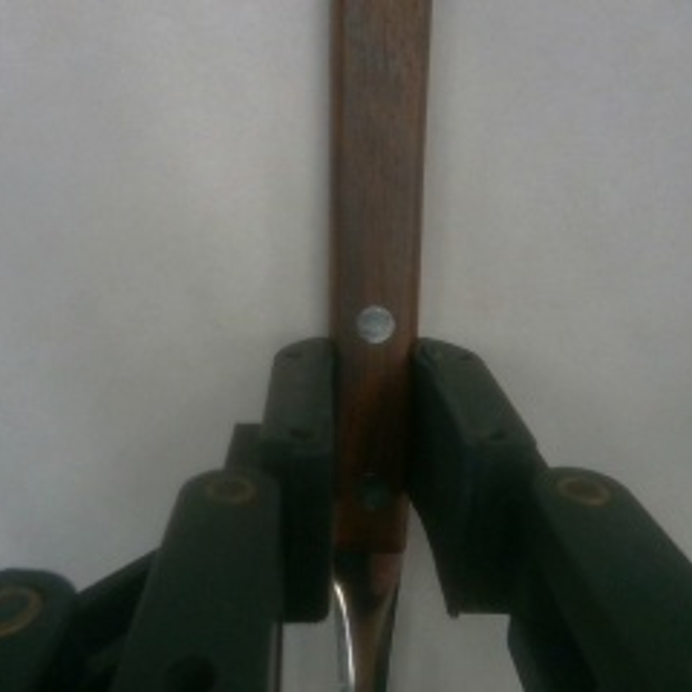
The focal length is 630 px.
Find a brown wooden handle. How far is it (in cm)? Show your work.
Location: (376, 174)
Endpoints: (334, 274), (420, 275)
Apparent size = sqrt((420 - 334)^2 + (275 - 274)^2) = 86 px
Actual size: about 1.2 cm
Distance from the camera = focal length * actual size / apparent size = 630 * 1.2 / 86 = 8.8 cm
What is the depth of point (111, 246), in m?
0.11
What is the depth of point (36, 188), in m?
0.11
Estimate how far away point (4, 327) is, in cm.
11.1
